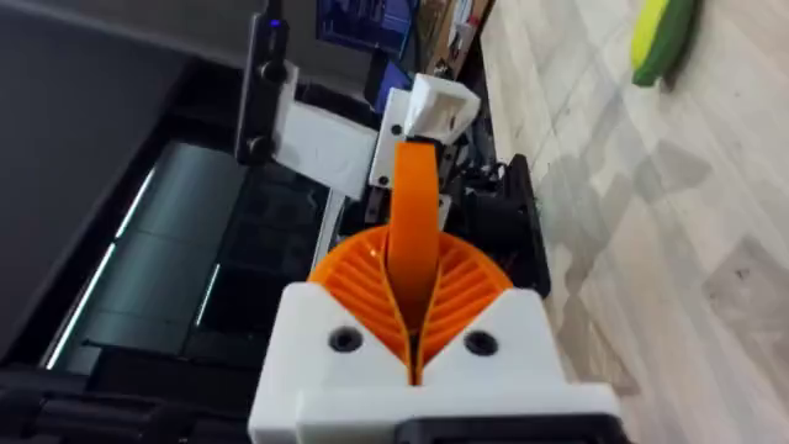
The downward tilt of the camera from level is 8 deg.
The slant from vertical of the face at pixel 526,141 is 90 deg.
